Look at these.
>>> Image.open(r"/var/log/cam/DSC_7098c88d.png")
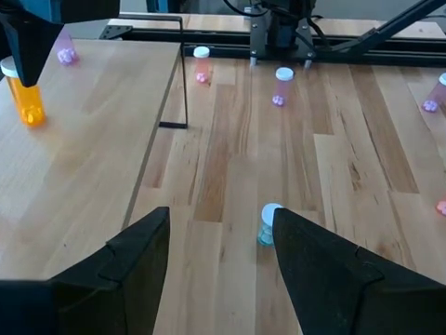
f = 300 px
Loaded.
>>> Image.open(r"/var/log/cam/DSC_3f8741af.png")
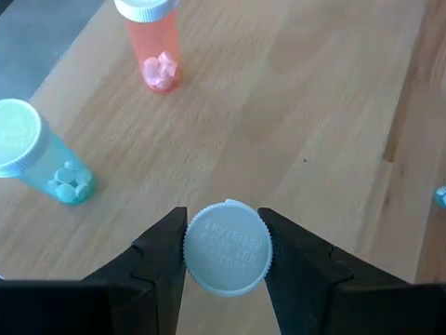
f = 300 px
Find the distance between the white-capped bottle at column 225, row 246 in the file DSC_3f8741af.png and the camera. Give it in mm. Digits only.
85

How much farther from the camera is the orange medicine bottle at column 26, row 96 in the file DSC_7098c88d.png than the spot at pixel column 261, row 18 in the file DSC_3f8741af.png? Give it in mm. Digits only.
75

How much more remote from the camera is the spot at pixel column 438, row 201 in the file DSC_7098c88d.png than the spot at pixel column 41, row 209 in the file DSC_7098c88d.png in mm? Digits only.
195

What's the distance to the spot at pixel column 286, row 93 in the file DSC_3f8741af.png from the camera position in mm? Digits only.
178

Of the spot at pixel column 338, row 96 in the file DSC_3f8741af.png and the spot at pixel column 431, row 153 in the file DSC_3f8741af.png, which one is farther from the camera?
spot at pixel column 431, row 153 in the file DSC_3f8741af.png

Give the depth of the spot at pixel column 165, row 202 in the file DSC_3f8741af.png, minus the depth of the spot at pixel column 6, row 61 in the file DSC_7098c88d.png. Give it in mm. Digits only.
-93

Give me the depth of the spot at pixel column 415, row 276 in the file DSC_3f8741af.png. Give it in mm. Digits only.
294

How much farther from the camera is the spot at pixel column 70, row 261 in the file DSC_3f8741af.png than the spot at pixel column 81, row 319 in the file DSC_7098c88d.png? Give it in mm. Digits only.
100

